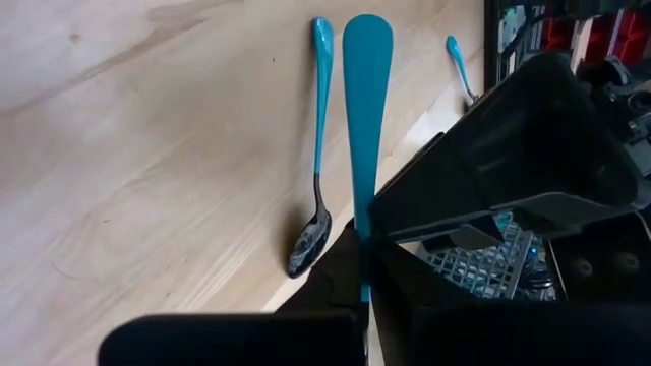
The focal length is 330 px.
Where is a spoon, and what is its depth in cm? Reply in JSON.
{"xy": [316, 153], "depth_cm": 24.6}
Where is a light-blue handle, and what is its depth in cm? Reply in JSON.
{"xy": [367, 92], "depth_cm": 9.4}
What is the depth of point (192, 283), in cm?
19.9
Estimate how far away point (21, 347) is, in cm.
14.0
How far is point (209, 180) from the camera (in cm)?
19.2
